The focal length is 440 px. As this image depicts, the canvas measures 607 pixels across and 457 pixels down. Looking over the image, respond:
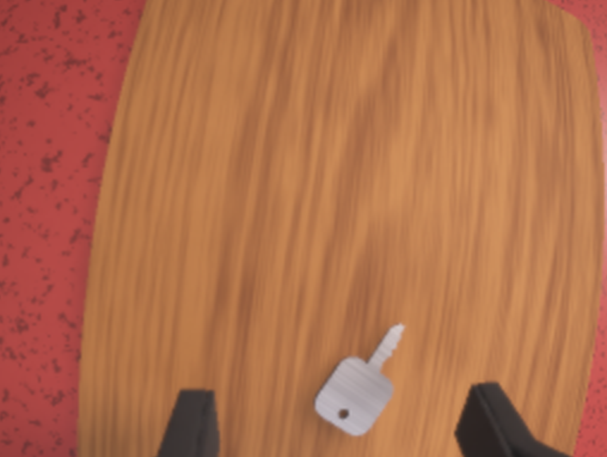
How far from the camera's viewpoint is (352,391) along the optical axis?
0.464ft

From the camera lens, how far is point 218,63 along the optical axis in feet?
0.480

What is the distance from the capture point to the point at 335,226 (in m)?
0.149

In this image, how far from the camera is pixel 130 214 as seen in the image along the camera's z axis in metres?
0.134

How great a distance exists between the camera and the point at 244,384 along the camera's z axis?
13.7cm

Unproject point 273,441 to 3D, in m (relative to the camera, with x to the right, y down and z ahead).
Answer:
(-0.010, 0.072, 0.136)

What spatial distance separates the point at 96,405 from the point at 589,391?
0.216 m

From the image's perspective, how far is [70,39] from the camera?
137 millimetres

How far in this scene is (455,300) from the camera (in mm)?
157

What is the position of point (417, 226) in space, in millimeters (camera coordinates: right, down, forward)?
(41, -1, 156)

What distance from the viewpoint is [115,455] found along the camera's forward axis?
0.406 ft

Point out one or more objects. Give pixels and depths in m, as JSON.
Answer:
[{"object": "key", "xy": [357, 388], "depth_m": 0.142}]
